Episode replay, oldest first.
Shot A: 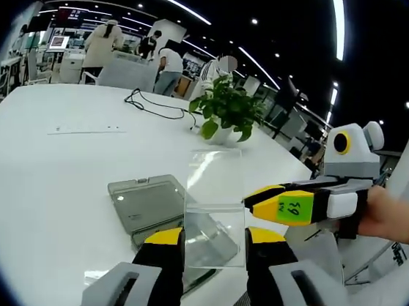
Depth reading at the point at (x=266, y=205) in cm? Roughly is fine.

It's about 10cm away.

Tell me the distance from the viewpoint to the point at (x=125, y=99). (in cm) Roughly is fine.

Estimated at 71cm.

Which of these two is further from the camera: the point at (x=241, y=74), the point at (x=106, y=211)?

I'd go with the point at (x=241, y=74).

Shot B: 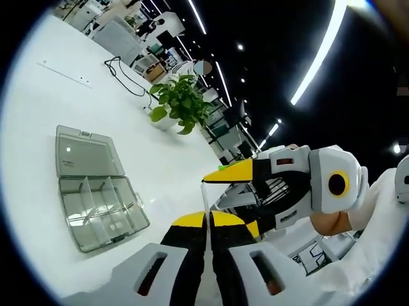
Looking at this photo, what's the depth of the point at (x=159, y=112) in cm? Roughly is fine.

59cm or so.

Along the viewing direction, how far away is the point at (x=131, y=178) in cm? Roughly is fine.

31cm, roughly.

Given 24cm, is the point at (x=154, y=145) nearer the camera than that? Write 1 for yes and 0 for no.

0

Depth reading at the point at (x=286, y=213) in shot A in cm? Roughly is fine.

I'd say 10cm.

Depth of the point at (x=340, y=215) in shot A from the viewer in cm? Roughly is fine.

It's roughly 8cm from the lens.

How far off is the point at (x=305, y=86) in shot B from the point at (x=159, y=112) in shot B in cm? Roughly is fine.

They're about 228cm apart.

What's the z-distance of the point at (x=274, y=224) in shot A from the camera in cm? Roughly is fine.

Around 41cm.

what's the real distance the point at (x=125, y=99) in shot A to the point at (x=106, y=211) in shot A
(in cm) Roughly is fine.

I'd say 66cm.

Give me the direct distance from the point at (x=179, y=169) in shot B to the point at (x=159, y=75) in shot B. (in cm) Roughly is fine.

467cm

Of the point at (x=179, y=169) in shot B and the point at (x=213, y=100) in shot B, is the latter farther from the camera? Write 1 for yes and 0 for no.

1

